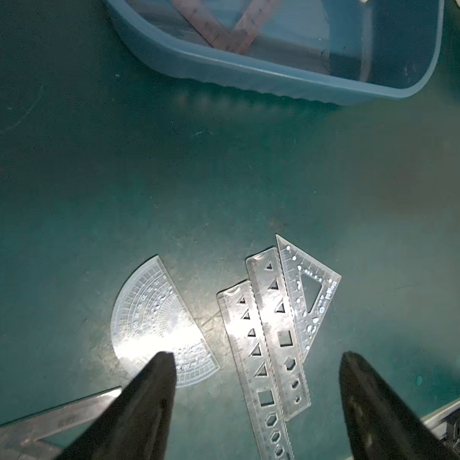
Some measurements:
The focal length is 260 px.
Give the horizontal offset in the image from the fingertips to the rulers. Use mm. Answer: 9 right
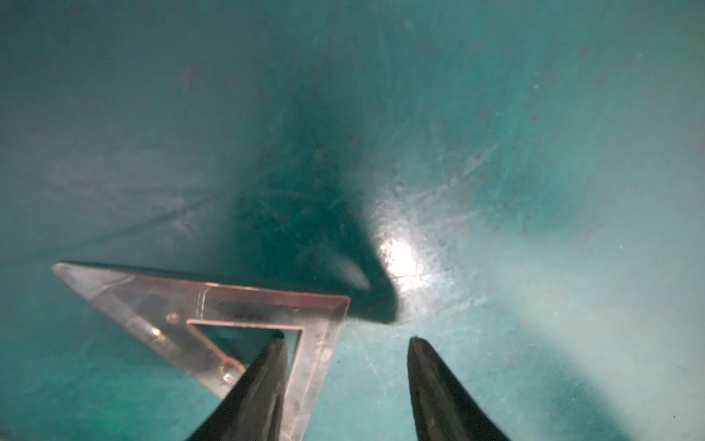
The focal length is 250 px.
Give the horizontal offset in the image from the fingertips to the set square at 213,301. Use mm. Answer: 45 left
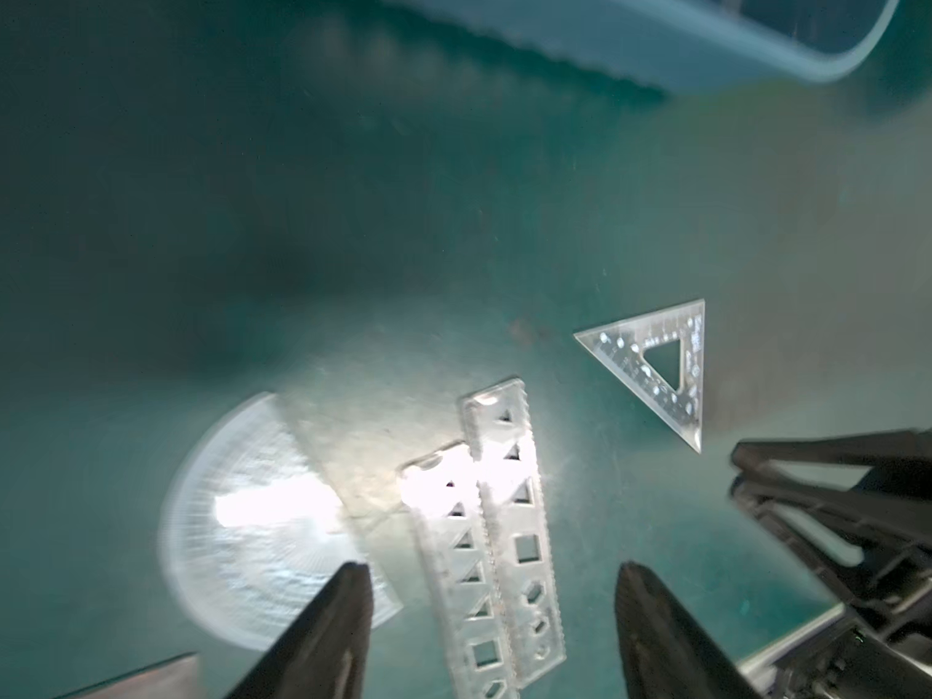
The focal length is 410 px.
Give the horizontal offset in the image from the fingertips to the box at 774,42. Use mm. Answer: 83 right
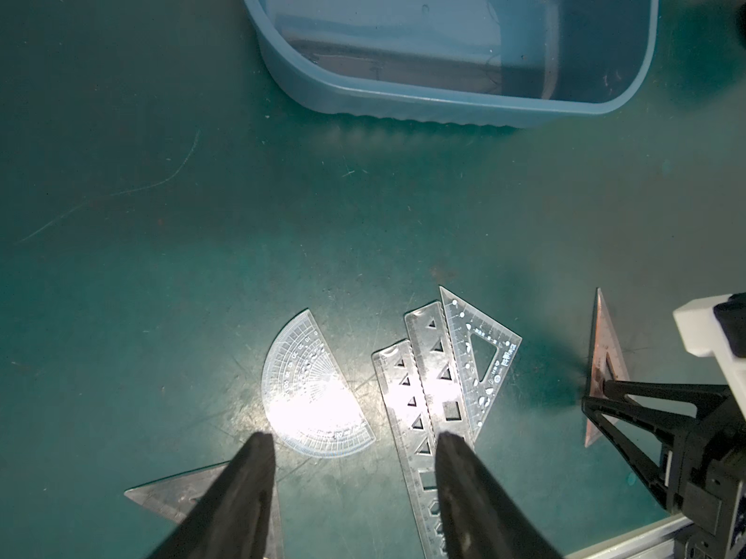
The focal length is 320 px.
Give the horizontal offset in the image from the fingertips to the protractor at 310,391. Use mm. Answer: 32 left
